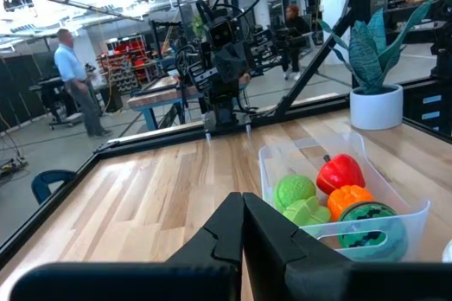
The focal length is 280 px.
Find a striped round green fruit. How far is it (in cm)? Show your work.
Pixel: (294, 188)
Edges: (274, 199), (310, 180)
Size in pixels = √((310 - 274)² + (199 - 180)²) = 41 px
Actual size ≈ 5.4 cm
Depth = focal length · actual size / size in pixels = 280 · 5.4 / 41 = 36.9 cm
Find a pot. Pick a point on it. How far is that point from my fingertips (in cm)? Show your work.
Where the fingertips would meet: pixel (246, 207), depth ≈ 11.0 cm
Pot: pixel (375, 109), depth ≈ 55.5 cm
Forward = object depth - fingertip depth = 55.5 - 11.0 = 44.5 cm
Right of the fingertips ≈ 29.9 cm
Down from the fingertips ≈ -11.7 cm
Total distance = √(forward² + right² + down²) = √(44.5² + 29.9² + (-11.7)²) = 54.9 cm
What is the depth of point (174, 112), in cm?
236.0
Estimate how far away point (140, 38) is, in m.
4.260
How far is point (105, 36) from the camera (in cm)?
424.7
